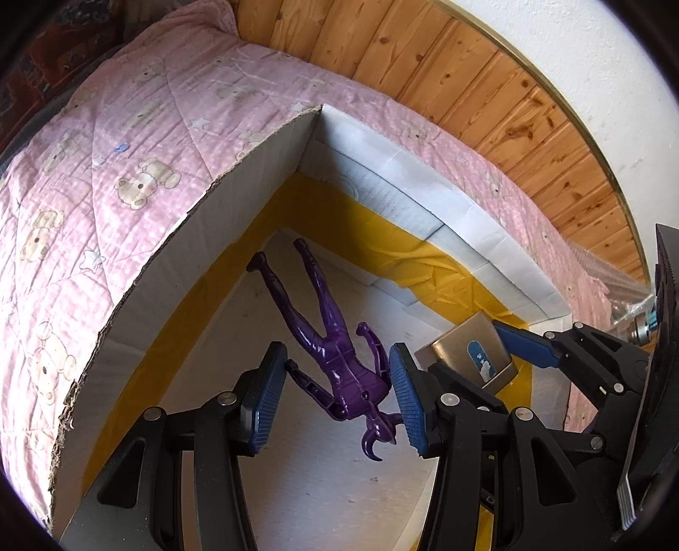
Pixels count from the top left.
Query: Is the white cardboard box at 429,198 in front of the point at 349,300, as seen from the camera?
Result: yes
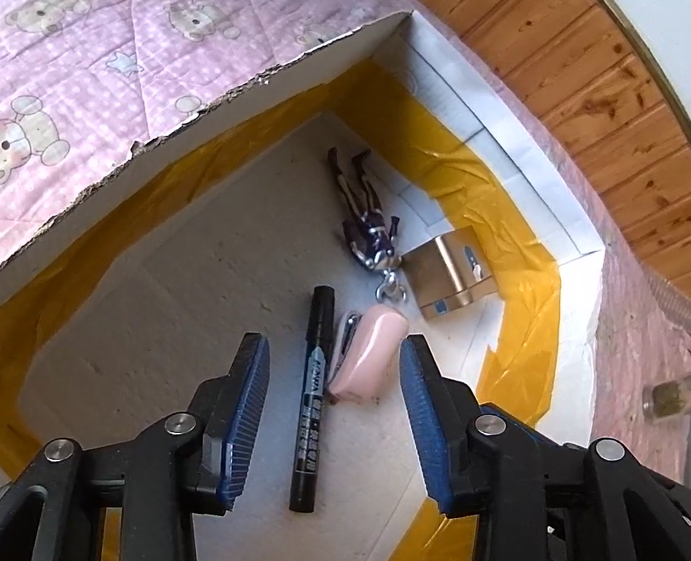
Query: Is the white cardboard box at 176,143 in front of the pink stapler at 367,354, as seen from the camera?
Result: yes
